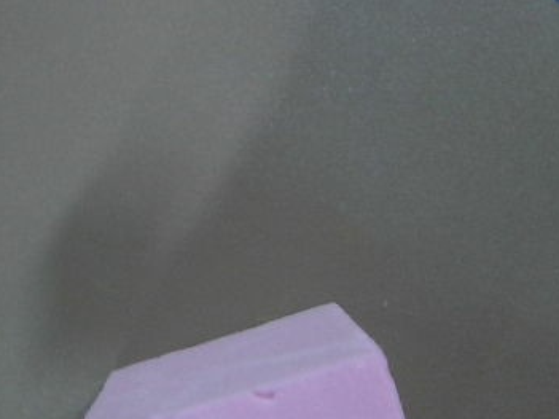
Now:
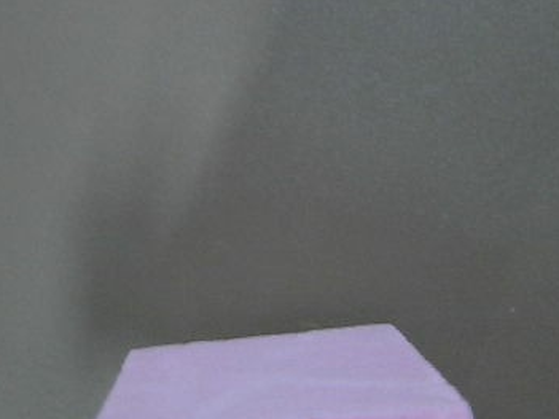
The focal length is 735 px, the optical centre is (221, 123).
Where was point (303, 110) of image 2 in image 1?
[235, 89]
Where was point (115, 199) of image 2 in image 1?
[45, 141]
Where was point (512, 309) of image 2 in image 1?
[391, 304]
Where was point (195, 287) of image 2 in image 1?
[105, 236]
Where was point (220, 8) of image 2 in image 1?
out of view
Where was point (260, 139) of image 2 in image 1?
[191, 109]
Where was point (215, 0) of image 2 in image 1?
out of view
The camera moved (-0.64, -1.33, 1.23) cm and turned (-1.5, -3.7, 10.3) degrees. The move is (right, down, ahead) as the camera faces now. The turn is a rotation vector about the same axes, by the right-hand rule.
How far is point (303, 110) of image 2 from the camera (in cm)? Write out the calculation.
Match in image 1: (235, 89)
Lens distortion: small
Without the rotation = (235, 89) rotated by (1.5, 3.7, -10.3) degrees = (274, 63)
Parallax in y = 63 − 110 = -47 px
Pixels from centre = 63 − 123 = -60 px
Depth = (focal length × move down − pixels from centre × move ahead) ÷ parallax = (735 × (-1.33) − (-60) × 1.23) ÷ (-47) = (-977.55 − (-73.8)) ÷ (-47) = -903.75 ÷ (-47) = 19.2 cm
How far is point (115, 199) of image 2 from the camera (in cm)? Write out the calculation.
Match in image 1: (45, 141)
Lens distortion: small
Without the rotation = (45, 141) rotated by (1.5, 3.7, -10.3) degrees = (99, 148)
Parallax in y = 148 − 199 = -51 px
Pixels from centre = 148 − 123 = 25 px
Depth = (focal length × move down − pixels from centre × move ahead) ÷ parallax = (735 × (-1.33) − 25 × 1.23) ÷ (-51) = (-977.55 − 30.75) ÷ (-51) = -1008.3 ÷ (-51) = 19.8 cm
